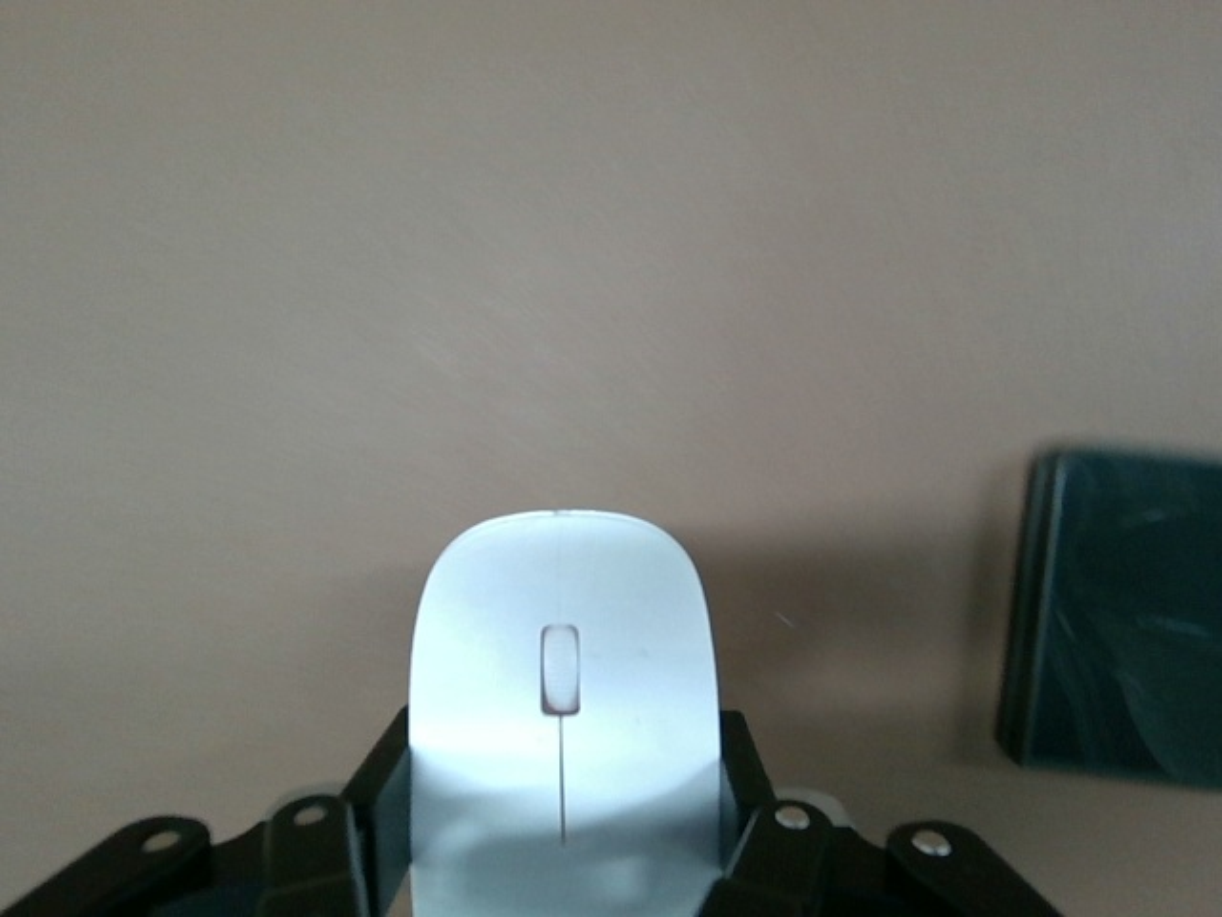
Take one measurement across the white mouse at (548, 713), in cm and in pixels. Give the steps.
True size ≈ 5.5 cm
Edges: (411, 713), (716, 713)
Size in the image = 716 − 411 = 305 px
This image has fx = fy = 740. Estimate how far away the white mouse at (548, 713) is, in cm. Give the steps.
Depth = focal length × true size / size in the image = 740 × 5.5 / 305 = 13.3 cm
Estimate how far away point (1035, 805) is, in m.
0.20
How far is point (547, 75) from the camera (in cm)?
20.3
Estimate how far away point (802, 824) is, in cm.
11.1
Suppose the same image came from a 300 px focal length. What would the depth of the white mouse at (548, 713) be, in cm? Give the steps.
Depth = focal length × true size / size in the image = 300 × 5.5 / 305 = 5.4 cm
